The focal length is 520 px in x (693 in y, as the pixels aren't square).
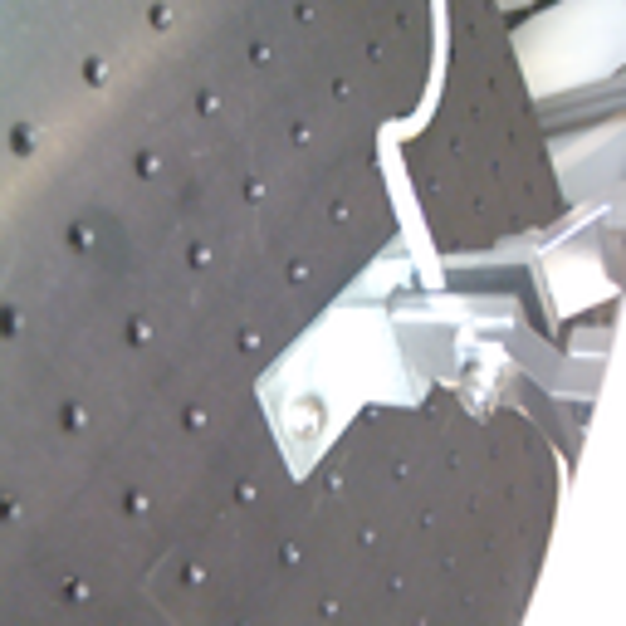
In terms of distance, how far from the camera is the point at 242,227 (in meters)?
0.154

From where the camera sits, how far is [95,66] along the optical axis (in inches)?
5.06

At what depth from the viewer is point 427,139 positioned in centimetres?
20.9

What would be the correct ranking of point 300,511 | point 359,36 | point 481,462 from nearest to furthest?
point 300,511 < point 359,36 < point 481,462

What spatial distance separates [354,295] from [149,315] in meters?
0.071

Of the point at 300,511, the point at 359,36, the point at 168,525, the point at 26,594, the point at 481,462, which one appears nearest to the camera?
the point at 26,594

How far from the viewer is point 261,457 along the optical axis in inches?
6.18

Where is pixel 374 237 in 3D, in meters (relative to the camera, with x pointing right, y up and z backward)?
(0.023, 0.022, -0.188)

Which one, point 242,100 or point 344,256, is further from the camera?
point 344,256

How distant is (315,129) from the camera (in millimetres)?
172

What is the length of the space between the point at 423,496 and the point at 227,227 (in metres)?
0.115

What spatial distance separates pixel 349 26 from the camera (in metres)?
0.183

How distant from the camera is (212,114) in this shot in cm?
14.9

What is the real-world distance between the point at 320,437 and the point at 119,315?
7.1cm

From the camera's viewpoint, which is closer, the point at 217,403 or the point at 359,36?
the point at 217,403

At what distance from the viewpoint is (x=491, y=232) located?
0.237 meters

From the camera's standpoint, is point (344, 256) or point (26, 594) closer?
point (26, 594)

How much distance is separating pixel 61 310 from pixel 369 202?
111 mm

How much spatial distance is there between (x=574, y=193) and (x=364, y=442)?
3.309 ft

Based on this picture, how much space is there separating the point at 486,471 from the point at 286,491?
0.380 ft

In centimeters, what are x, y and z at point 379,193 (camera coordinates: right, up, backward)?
(2.6, 3.5, -19.0)

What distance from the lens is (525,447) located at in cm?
25.9

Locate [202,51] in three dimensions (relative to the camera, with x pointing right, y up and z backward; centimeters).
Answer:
(-3.2, 6.0, -14.6)
